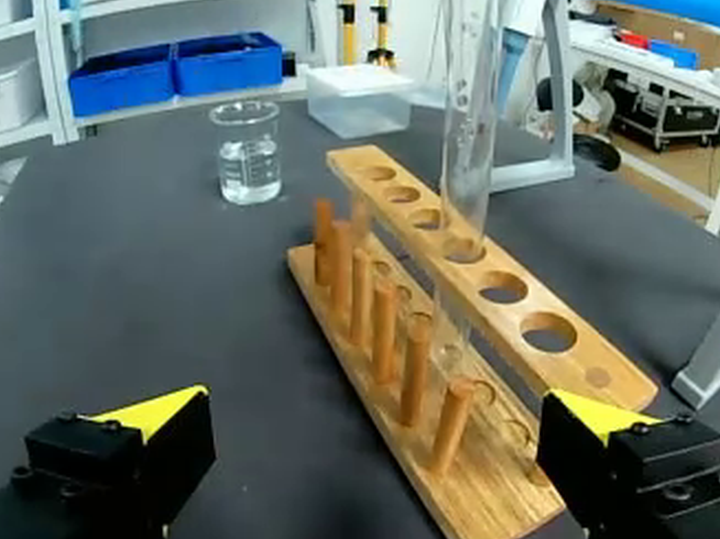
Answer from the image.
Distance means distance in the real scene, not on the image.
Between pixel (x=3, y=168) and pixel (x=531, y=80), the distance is 10 ft.
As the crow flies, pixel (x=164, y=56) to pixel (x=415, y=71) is 5 ft.
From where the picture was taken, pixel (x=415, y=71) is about 8 ft away.
